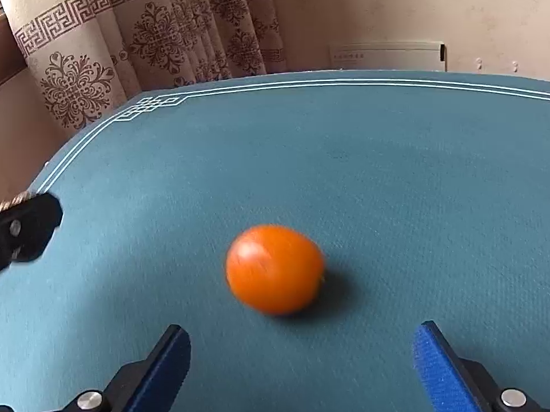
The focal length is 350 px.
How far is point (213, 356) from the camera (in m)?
0.14
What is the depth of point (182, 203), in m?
0.22
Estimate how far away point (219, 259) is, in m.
0.18
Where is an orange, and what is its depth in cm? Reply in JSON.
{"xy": [274, 268], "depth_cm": 13.5}
